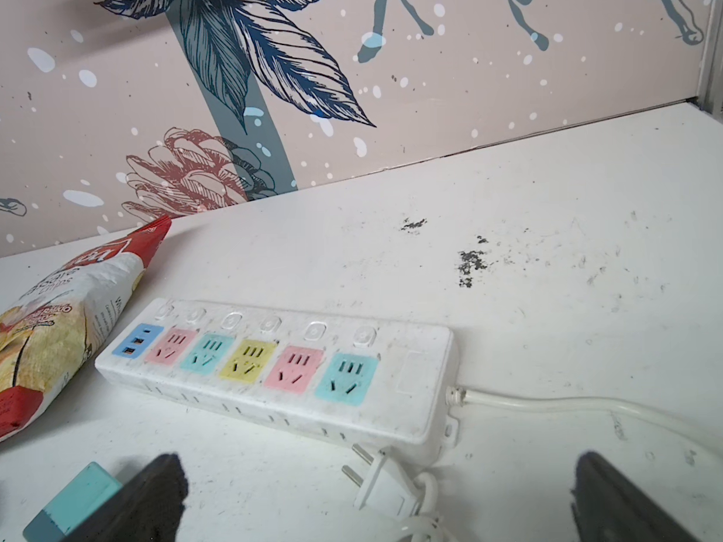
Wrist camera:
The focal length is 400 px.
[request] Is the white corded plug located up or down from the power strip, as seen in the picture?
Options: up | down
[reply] down
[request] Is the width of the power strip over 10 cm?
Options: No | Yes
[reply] No
